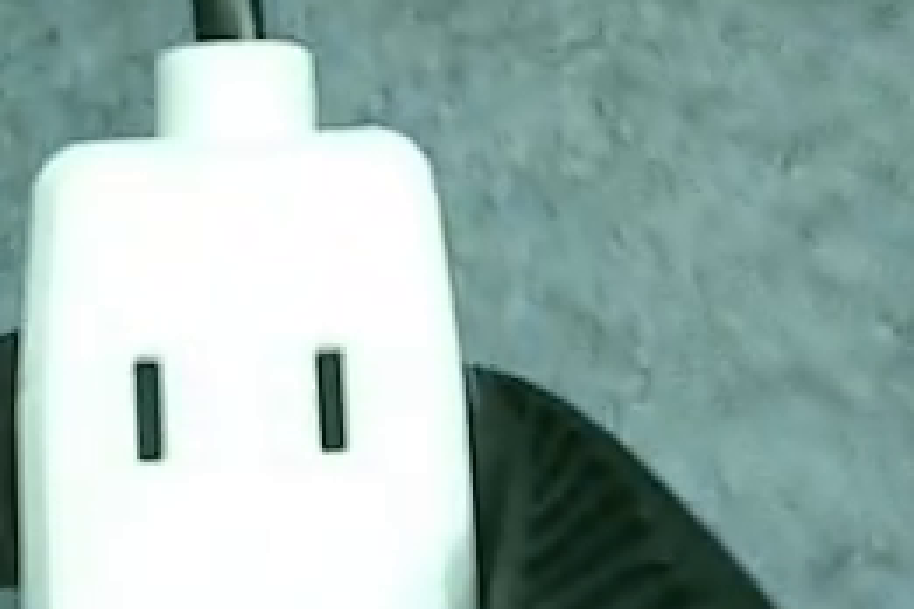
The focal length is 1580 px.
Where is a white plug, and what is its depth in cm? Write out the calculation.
Location: (215, 292)
Opposite edges: (22, 489), (471, 476)
Size in pixels = sqrt((471 - 22)^2 + (489 - 476)^2) = 449 px
Physical size: about 3.0 cm
Depth = focal length * physical size / size in pixels = 1580 * 3.0 / 449 = 10.6 cm
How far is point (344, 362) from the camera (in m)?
0.110
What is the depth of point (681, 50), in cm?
18.7
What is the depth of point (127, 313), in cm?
11.1
